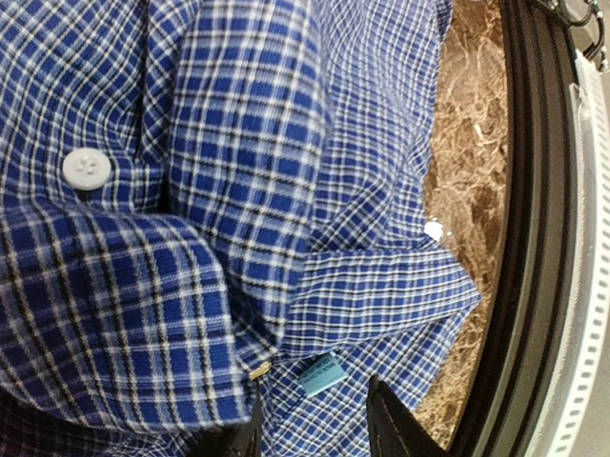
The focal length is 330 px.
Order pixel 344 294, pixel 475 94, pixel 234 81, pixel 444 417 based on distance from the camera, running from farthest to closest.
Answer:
1. pixel 475 94
2. pixel 444 417
3. pixel 344 294
4. pixel 234 81

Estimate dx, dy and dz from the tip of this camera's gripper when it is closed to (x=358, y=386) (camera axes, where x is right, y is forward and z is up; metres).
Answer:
(0.025, 0.048, -0.021)

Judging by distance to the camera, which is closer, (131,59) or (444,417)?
(131,59)

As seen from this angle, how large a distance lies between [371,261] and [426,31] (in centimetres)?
13.9

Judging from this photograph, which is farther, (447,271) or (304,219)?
(447,271)

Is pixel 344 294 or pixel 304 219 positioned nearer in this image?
pixel 304 219

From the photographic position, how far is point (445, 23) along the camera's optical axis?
17.2 cm

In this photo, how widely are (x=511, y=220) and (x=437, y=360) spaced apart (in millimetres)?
105

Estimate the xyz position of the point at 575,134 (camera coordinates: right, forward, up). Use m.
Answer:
(0.239, 0.207, 0.080)

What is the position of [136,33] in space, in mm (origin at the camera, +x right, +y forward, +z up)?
(-49, 78, 58)

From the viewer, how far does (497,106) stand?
0.633 feet

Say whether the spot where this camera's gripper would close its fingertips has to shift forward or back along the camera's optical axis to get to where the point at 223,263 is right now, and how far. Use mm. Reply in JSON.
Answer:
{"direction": "back", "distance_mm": 29}

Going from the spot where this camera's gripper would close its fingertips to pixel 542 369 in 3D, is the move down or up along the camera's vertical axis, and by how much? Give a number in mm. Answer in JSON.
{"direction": "down", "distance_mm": 47}

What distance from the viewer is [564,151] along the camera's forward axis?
0.660 feet

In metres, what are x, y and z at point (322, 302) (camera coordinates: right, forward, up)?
(0.009, 0.125, -0.030)

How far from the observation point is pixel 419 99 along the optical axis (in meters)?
0.16

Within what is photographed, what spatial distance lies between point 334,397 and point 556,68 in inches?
13.04

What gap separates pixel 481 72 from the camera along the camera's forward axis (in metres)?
0.20

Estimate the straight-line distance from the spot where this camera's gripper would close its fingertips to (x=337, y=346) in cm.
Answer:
4.3

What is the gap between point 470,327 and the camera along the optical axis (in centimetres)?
16.6

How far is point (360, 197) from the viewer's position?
127 millimetres

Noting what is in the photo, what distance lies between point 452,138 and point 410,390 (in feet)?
0.47

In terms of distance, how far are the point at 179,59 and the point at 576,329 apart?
11.40 inches

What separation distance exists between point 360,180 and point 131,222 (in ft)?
0.30

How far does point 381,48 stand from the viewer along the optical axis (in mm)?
147

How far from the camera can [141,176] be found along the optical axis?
7.7cm

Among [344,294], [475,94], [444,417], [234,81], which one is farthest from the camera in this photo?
[475,94]
